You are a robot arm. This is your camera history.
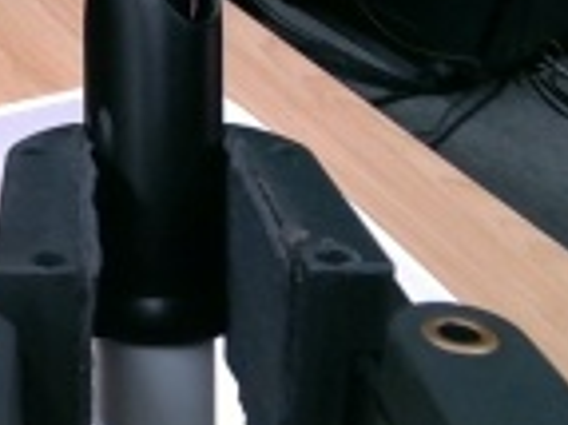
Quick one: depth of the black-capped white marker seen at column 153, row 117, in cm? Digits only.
9.6
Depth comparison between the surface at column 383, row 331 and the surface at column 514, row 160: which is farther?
surface at column 514, row 160
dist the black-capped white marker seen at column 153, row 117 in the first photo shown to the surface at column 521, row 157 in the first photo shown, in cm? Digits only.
172.1
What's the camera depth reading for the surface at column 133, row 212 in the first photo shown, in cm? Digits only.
9.6
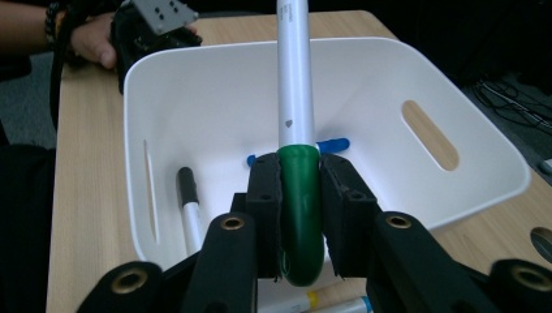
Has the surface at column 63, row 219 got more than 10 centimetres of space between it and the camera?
yes
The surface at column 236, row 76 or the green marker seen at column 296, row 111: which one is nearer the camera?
green marker seen at column 296, row 111
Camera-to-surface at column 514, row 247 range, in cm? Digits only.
32.6
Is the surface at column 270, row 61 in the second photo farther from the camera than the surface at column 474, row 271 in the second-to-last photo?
no
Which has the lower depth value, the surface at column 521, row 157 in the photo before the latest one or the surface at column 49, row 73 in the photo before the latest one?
surface at column 49, row 73 in the photo before the latest one
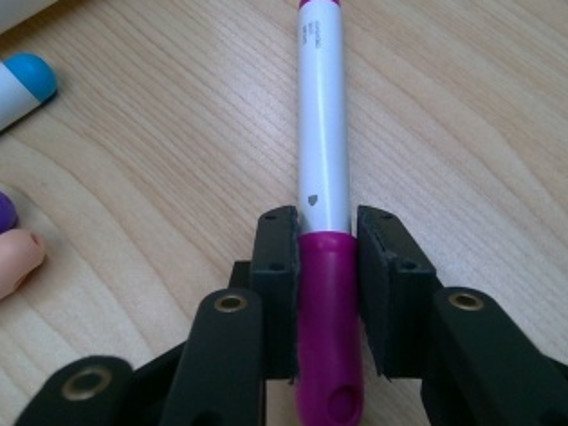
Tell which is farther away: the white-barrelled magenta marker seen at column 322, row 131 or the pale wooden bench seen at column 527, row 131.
pale wooden bench
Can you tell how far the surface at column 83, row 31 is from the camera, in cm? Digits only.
14.3
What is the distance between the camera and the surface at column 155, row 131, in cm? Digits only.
12.9
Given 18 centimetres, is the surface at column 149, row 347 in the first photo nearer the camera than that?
yes
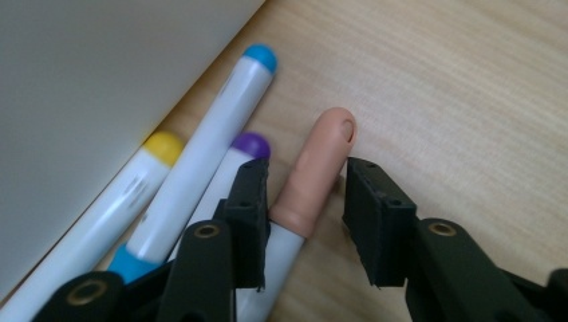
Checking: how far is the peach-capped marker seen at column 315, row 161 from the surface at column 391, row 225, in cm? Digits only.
4.1
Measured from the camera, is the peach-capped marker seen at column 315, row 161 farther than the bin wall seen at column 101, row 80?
yes
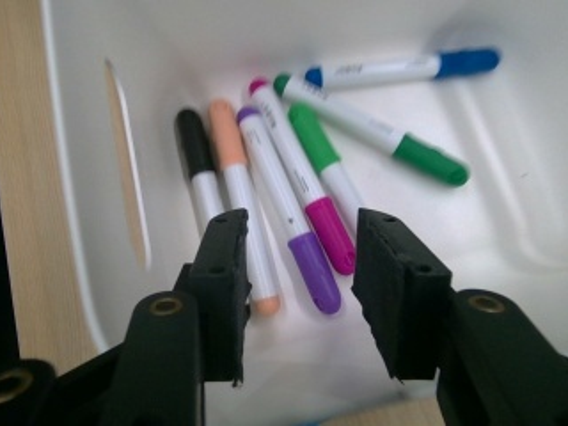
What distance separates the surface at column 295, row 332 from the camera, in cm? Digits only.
22.8
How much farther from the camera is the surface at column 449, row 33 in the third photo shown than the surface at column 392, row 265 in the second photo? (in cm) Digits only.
8.1
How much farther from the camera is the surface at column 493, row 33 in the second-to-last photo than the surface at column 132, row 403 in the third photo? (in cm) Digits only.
6.4
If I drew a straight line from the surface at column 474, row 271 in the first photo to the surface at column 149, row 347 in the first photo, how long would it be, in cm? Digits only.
42.2
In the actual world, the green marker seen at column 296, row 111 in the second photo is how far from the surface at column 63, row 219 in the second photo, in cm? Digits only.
28.0
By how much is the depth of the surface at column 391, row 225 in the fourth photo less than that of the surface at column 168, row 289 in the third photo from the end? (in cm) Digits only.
4.3
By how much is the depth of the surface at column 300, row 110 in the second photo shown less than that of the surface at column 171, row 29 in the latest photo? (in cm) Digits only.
8.4
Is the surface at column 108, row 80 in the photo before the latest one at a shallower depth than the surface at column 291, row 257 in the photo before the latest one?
yes
